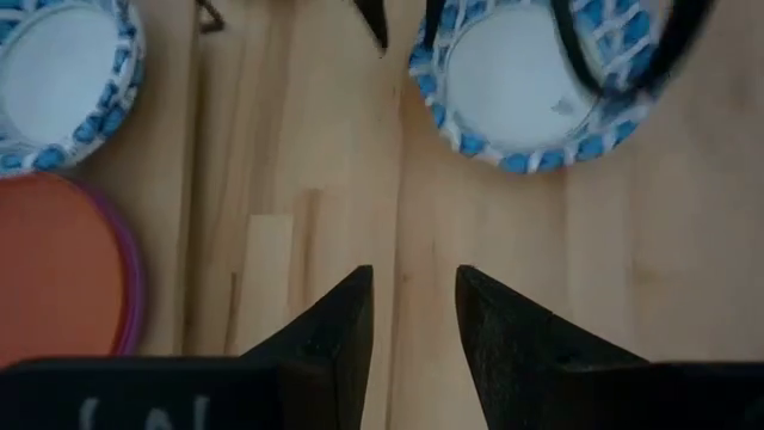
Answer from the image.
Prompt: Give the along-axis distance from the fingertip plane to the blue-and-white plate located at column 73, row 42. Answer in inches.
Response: 10.9

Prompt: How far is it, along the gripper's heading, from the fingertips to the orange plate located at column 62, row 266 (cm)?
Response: 16.2

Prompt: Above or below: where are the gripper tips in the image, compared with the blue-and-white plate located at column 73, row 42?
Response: below

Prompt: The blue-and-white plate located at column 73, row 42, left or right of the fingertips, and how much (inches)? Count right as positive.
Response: -11.4

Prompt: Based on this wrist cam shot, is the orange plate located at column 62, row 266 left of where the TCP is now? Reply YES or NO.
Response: YES

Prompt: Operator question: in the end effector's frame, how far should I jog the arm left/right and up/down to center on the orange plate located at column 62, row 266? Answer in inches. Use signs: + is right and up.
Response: -10.0, -3.0

